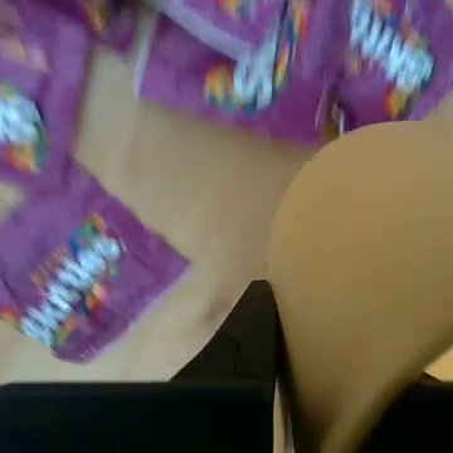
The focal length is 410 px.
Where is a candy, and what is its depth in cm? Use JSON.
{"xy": [71, 269], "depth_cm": 17.4}
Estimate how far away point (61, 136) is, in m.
0.156
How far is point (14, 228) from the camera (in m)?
0.168
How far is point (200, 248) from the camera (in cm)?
18.7
